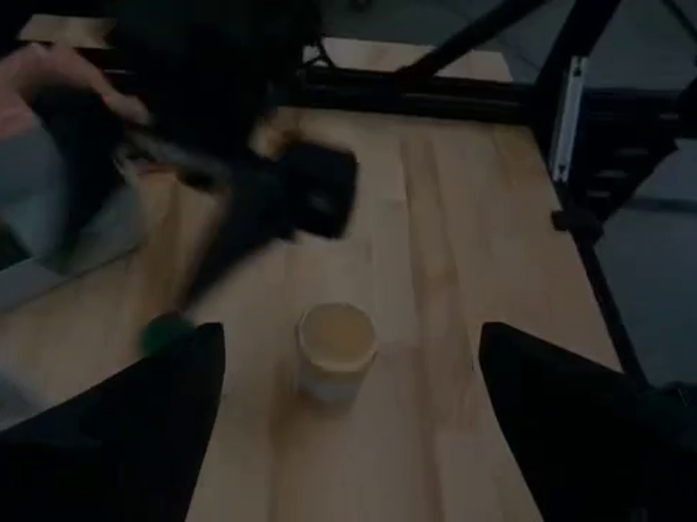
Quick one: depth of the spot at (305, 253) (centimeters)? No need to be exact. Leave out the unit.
51
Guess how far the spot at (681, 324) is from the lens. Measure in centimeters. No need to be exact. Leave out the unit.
155
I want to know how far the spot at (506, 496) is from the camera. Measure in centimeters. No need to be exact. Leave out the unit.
39
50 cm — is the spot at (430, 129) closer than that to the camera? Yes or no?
no
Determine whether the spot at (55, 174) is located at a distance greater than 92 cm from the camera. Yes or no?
no
